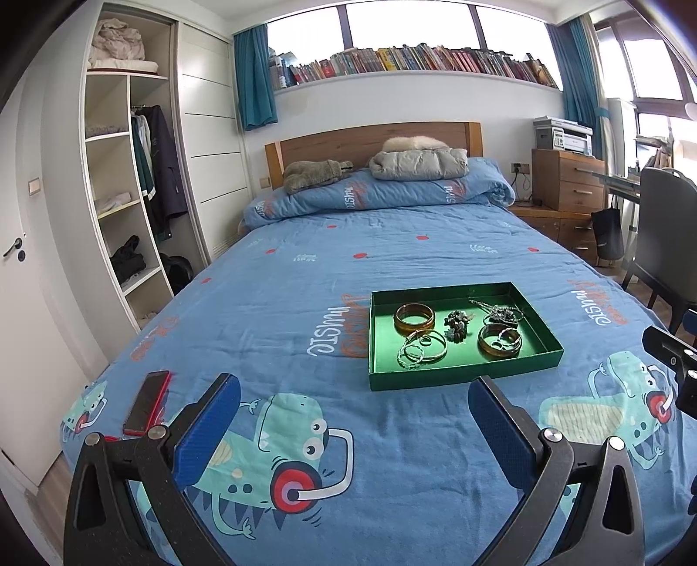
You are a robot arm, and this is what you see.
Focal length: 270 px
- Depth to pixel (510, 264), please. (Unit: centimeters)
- The camera is 64.3 cm from pixel (510, 264).
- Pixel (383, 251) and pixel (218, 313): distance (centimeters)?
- Somewhere around 51.1 cm.
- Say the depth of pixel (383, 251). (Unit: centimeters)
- The camera is 81.6 cm from pixel (383, 251).
